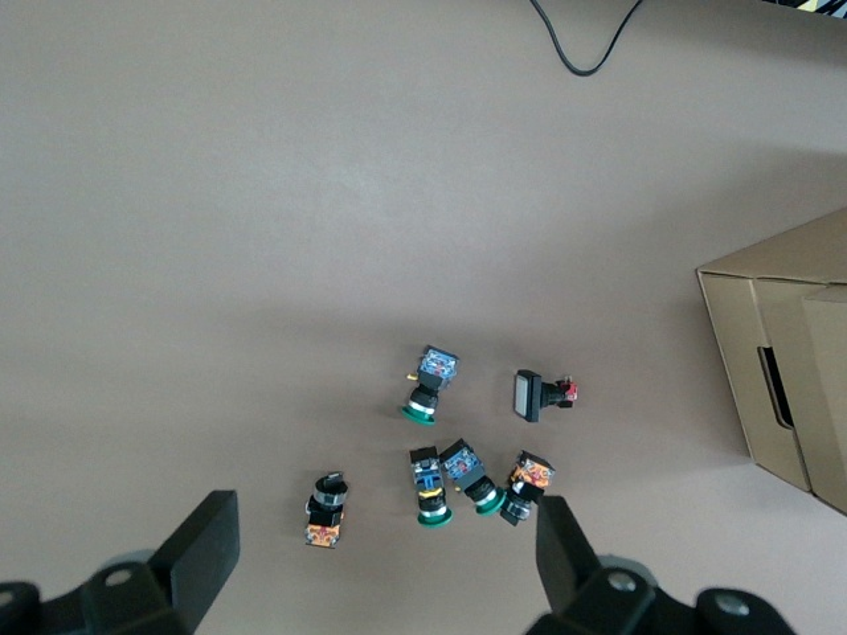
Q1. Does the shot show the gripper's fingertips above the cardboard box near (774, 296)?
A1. no

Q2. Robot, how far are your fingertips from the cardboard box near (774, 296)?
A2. 43.3 cm

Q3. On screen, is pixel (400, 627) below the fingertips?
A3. yes

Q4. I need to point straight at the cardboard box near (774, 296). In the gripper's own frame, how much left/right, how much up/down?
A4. 32.0 cm to the right / 4.6 cm up

